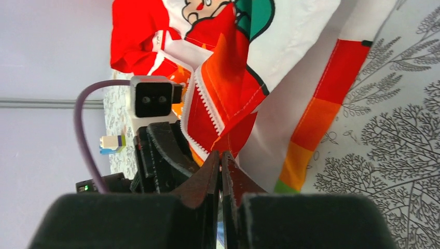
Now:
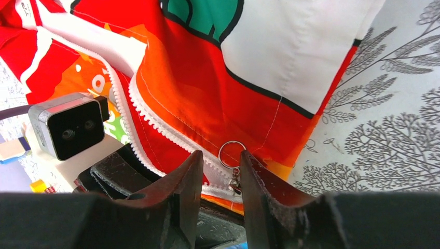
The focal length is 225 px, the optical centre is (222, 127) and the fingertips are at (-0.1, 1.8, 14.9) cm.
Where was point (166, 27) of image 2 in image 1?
[234, 37]
